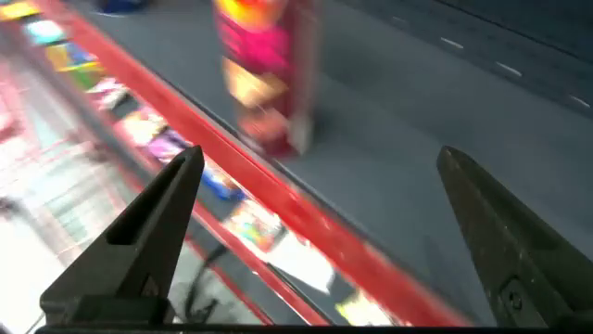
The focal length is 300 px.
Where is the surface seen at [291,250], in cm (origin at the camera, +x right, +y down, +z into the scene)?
(-1.2, 17.0, 65.4)

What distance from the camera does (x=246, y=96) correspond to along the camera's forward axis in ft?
0.710

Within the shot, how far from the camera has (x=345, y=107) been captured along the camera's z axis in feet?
1.101

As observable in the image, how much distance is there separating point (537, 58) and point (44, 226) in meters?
1.551

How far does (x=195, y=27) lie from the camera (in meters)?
0.417

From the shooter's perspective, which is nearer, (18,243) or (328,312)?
(328,312)

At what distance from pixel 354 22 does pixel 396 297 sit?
372mm

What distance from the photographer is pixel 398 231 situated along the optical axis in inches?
10.04

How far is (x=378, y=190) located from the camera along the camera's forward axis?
277mm

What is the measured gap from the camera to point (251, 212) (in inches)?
27.21

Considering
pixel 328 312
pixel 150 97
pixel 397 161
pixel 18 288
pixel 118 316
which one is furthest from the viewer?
pixel 18 288

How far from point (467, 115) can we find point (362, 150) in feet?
0.451

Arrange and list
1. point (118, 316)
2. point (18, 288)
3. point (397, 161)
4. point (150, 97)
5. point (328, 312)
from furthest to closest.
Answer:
1. point (18, 288)
2. point (328, 312)
3. point (150, 97)
4. point (397, 161)
5. point (118, 316)

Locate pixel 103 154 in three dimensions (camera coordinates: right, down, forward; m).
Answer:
(-0.848, -0.076, 1.330)

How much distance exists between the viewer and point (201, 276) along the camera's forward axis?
1115 millimetres

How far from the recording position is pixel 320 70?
1.221 ft

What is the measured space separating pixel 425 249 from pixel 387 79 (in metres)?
0.211

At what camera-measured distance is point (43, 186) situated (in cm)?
126.9

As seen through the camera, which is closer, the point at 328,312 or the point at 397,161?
the point at 397,161

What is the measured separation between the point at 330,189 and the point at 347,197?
1.7cm

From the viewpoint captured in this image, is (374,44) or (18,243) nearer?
(374,44)

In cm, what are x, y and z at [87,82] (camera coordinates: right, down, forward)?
(-63.7, -27.3, 92.1)

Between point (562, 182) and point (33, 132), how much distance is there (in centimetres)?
187.3
